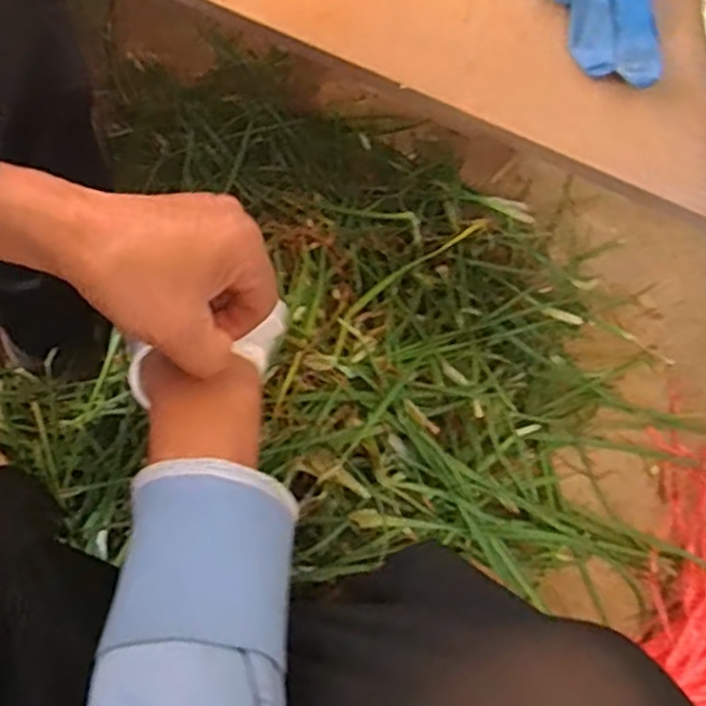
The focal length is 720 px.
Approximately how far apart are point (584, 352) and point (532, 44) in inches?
14.82

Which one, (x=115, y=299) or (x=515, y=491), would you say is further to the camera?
(x=515, y=491)

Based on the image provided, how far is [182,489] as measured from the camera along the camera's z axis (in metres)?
0.306

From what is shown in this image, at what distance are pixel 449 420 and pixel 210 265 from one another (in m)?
0.390

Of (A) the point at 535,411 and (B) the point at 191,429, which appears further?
(A) the point at 535,411

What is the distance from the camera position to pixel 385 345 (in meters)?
0.608

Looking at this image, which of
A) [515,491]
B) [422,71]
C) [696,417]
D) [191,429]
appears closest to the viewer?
[191,429]

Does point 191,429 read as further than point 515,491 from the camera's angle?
No

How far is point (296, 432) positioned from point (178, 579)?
283 mm

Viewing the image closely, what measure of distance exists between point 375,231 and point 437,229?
71 mm

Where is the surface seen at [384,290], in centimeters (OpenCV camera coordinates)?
(2.7, -5.6, 63.4)

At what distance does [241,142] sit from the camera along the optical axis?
715 millimetres

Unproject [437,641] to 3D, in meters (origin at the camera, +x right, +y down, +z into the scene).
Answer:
(0.031, 0.110, 0.301)

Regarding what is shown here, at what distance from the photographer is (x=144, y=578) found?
0.948ft

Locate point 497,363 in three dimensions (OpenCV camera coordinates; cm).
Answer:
(13.7, 0.7, 71.8)

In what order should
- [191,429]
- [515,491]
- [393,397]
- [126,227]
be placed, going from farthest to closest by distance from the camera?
[515,491]
[393,397]
[191,429]
[126,227]

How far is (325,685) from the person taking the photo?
299mm

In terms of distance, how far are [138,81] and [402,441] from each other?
0.464m

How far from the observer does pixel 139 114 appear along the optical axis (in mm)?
731

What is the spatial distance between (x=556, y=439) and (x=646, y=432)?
10.6 centimetres

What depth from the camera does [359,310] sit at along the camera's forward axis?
2.021ft

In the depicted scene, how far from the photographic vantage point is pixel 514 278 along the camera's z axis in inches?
29.35

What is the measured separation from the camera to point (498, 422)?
0.698 metres
